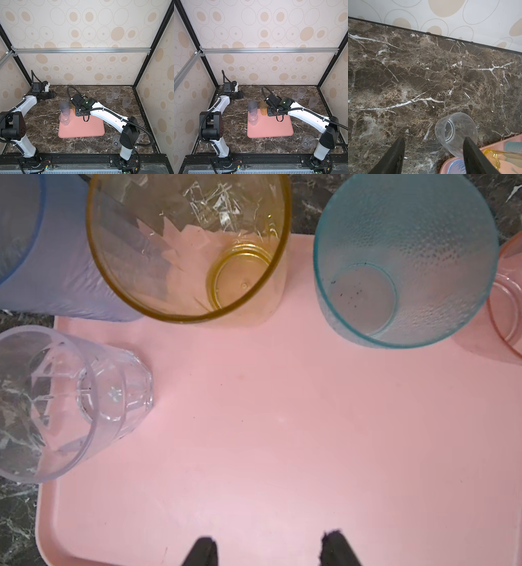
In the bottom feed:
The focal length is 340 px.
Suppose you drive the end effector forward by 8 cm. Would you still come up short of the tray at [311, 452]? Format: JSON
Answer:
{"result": true}
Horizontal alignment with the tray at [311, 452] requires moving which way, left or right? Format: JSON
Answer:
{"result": "right"}
